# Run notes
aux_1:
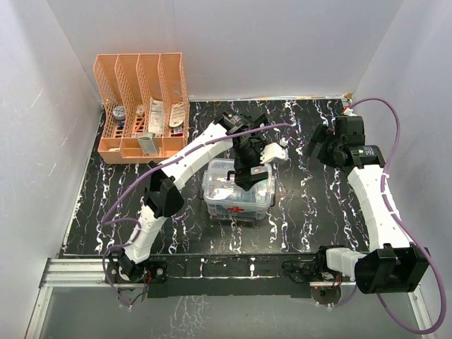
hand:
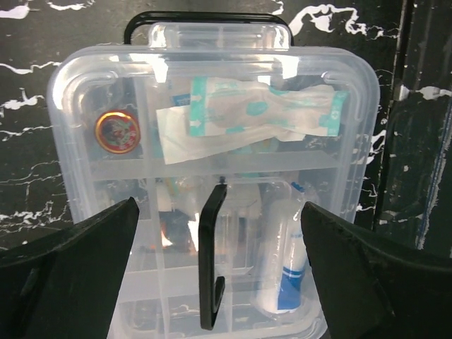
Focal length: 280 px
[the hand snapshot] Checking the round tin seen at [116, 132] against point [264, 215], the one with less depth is the round tin seen at [116, 132].
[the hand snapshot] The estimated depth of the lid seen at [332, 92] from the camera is 0.151 m.
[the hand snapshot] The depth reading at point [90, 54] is 0.131 m.
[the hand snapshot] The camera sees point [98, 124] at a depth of 0.147 m.
